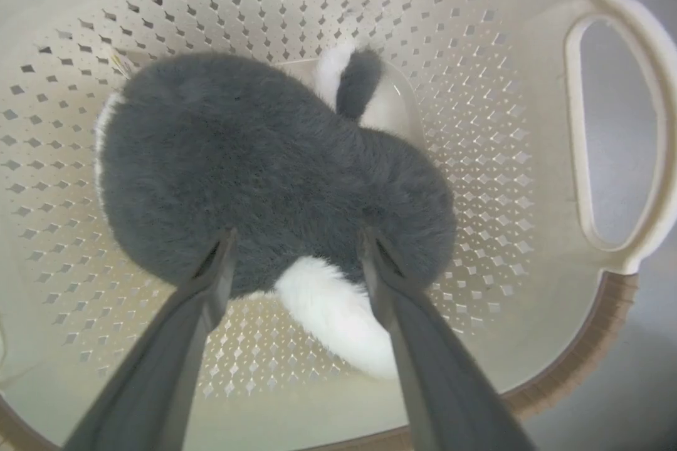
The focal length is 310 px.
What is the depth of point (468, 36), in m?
0.173
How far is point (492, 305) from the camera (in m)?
0.172
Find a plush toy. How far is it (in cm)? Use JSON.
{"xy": [257, 168], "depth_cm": 15.3}
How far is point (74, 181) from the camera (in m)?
0.198
